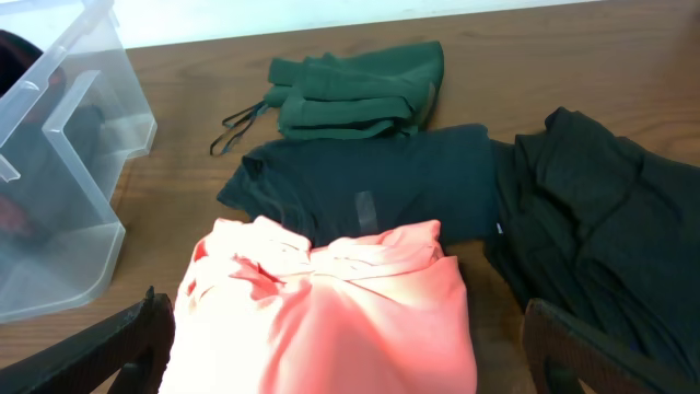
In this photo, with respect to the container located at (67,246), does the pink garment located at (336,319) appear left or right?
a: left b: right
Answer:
b
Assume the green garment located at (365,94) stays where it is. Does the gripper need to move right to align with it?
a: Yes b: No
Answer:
a
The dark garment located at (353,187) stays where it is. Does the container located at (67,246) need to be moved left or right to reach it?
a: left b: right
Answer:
b
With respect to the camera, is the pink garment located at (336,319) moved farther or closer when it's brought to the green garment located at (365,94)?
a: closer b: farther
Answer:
b
